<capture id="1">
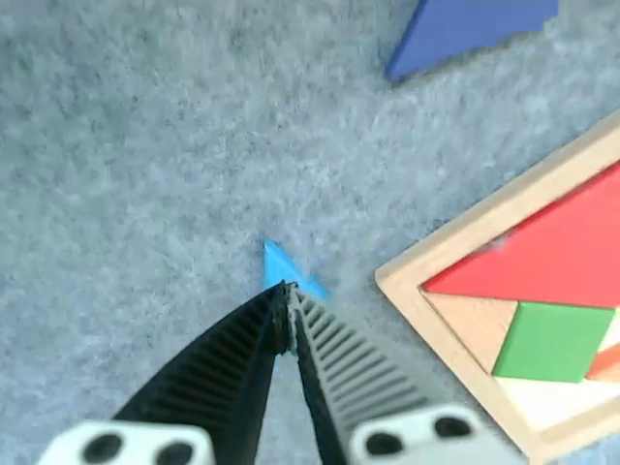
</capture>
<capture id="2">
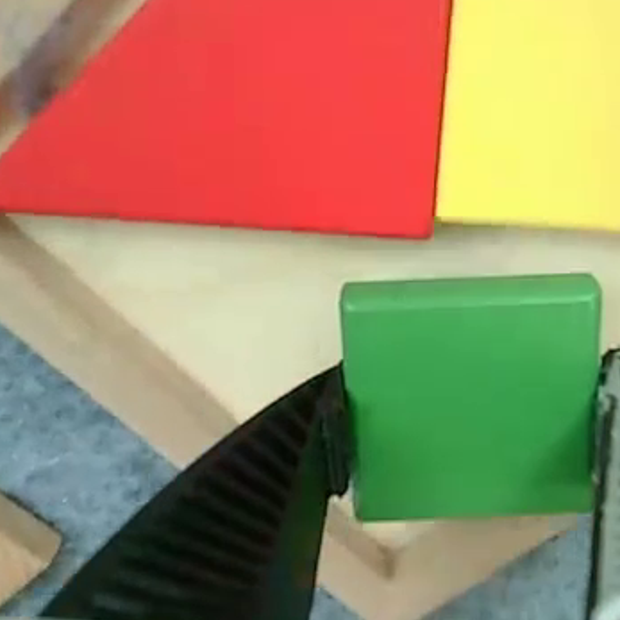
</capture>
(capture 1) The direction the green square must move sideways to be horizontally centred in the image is left.
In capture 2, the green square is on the right.
